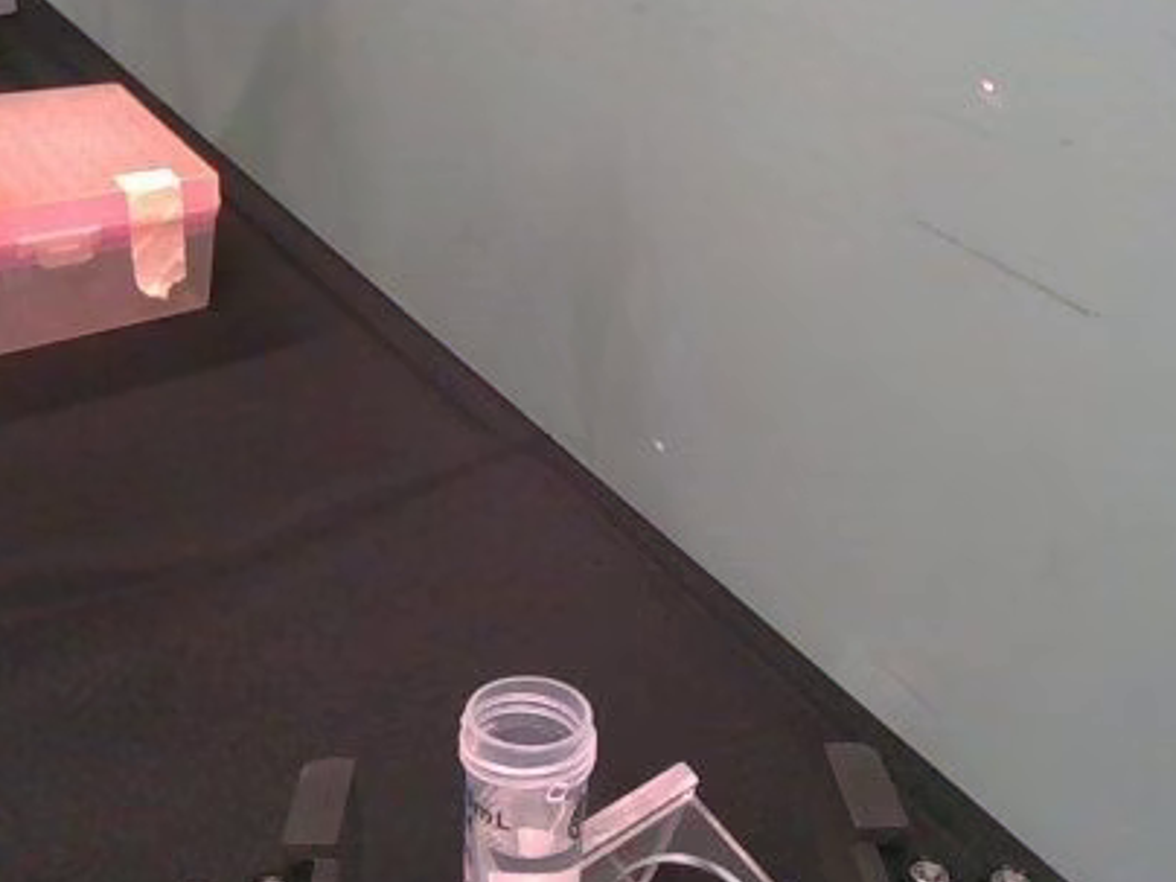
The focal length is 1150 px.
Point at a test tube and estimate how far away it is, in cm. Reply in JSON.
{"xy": [528, 729], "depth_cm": 15.9}
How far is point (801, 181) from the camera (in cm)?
72.0
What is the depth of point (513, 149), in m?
0.904
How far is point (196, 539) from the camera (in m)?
0.336
